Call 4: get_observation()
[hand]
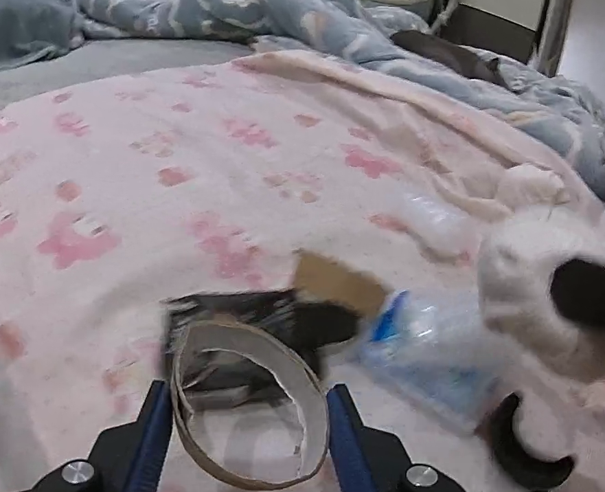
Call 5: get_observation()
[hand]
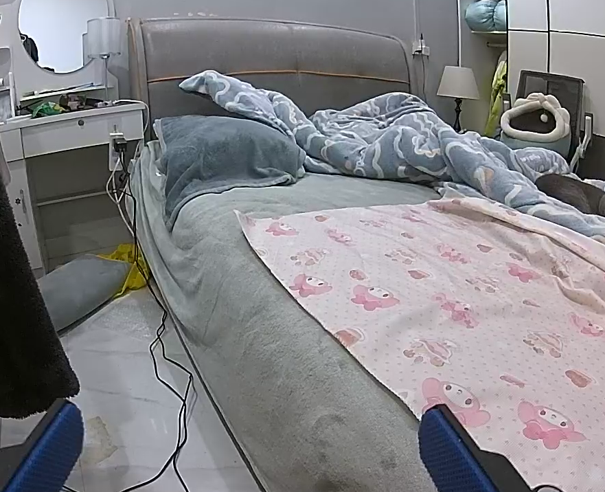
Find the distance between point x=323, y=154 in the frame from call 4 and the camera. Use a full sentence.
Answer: The image puts point x=323, y=154 in the frame from call 4 at a depth of 397 millimetres.
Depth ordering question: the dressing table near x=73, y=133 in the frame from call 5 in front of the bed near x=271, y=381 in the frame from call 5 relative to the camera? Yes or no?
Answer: no
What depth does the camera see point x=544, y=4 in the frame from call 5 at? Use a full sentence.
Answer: Relative to the camera, point x=544, y=4 in the frame from call 5 sits at a depth of 1950 millimetres.
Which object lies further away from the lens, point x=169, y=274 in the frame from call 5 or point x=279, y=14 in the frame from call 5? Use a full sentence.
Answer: Of the pair point x=169, y=274 in the frame from call 5 and point x=279, y=14 in the frame from call 5, the one farther out is point x=279, y=14 in the frame from call 5.
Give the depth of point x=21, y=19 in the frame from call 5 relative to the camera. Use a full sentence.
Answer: Relative to the camera, point x=21, y=19 in the frame from call 5 sits at a depth of 1329 millimetres.
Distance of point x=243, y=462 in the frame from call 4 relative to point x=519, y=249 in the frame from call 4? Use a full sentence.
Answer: The distance separating point x=519, y=249 in the frame from call 4 and point x=243, y=462 in the frame from call 4 is roughly 129 millimetres.
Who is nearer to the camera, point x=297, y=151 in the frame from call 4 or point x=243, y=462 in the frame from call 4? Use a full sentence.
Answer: Looking at point x=297, y=151 in the frame from call 4 and point x=243, y=462 in the frame from call 4, the camera sits closer to point x=243, y=462 in the frame from call 4.
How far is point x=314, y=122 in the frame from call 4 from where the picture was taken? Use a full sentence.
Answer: Point x=314, y=122 in the frame from call 4 sits 465 millimetres from the camera.
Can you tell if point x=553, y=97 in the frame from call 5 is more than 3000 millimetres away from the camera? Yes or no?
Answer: no
